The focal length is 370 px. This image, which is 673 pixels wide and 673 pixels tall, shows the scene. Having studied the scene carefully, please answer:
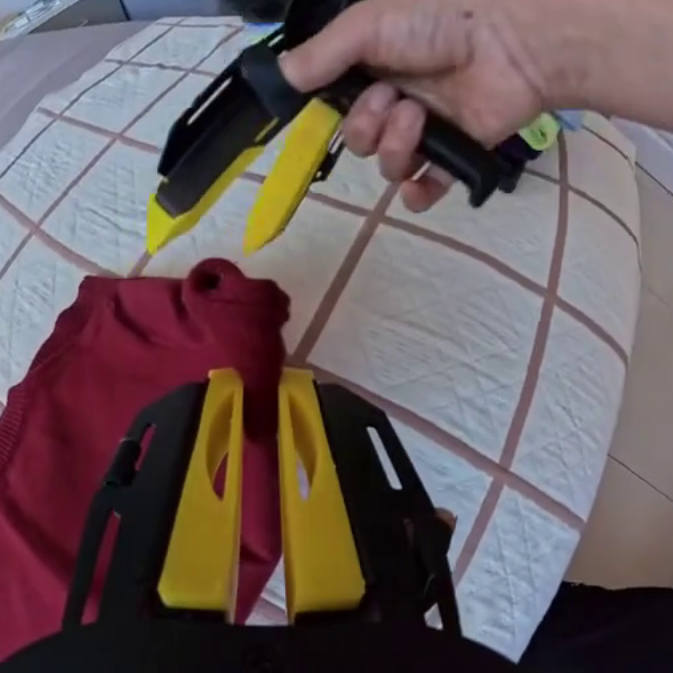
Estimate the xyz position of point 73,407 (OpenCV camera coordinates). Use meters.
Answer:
(-0.251, 0.065, 0.295)

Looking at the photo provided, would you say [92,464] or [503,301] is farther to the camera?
[503,301]

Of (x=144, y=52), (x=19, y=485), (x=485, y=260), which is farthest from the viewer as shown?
(x=144, y=52)

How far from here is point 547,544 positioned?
0.290 m

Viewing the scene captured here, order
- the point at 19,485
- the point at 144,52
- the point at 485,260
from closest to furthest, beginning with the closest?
the point at 19,485 → the point at 485,260 → the point at 144,52

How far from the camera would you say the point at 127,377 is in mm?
314

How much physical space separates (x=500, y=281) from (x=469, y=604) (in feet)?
1.011

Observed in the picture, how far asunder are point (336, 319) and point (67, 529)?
0.324m

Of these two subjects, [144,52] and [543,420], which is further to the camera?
[144,52]

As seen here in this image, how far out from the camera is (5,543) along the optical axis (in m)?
0.231

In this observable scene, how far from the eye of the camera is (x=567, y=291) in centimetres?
38.7

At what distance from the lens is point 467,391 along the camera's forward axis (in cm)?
33.7

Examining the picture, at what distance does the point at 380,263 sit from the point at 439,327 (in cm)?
8.8

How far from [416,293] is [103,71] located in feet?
2.678

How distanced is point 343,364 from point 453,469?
0.136 m

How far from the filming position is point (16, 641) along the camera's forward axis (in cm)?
19.0

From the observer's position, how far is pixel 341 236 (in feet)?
1.313

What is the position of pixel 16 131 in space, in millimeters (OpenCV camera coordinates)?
(-638, -469, 532)

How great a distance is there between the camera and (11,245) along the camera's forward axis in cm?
39.9

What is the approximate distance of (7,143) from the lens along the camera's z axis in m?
0.517

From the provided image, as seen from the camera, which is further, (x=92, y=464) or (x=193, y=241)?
(x=193, y=241)

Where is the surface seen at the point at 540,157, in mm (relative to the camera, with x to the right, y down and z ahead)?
(299, -252, 472)

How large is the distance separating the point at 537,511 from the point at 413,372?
0.174 metres
